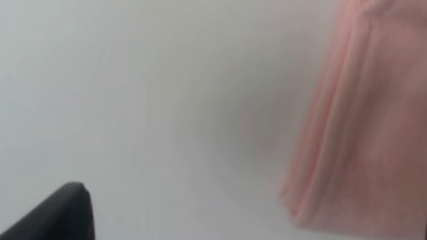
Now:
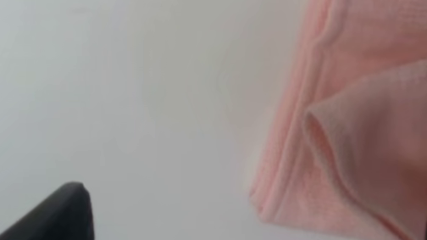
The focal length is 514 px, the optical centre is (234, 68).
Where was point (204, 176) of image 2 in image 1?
[204, 145]
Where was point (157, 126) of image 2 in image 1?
[148, 80]
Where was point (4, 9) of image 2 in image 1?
out of view
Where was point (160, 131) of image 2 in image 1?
[152, 86]
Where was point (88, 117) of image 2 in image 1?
[63, 64]
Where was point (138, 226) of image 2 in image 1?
[120, 202]
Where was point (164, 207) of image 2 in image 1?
[153, 180]
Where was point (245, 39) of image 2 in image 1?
out of view
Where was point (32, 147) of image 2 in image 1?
out of view
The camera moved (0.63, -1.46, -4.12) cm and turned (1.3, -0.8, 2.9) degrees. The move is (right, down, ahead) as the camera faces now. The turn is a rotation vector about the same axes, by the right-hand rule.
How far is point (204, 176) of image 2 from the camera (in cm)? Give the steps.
Same point in image 1: (204, 145)
Lens distortion: small
Corrected for the turn = (204, 145) rotated by (-1.3, 0.8, -2.9) degrees = (215, 158)
Disparity in y = 158 - 176 = -18 px
Pixels from centre = 158 - 68 = 90 px
Depth = (focal length · move down - pixels from centre · move ahead) / disparity = (514 · (-1.46) - 90 · (-4.12)) / (-18) = (-750.44 - (-370.8)) / (-18) = -379.64 / (-18) = 21.1 cm
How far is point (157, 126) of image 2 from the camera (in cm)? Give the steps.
Same point in image 1: (148, 80)
Lens distortion: small
Corrected for the turn = (148, 80) rotated by (-1.3, 0.8, -2.9) degrees = (156, 96)
Disparity in y = 96 - 126 = -30 px
Pixels from centre = 96 - 68 = 28 px
Depth = (focal length · move down - pixels from centre · move ahead) / disparity = (514 · (-1.46) - 28 · (-4.12)) / (-30) = (-750.44 - (-115.36)) / (-30) = -635.08 / (-30) = 21.2 cm
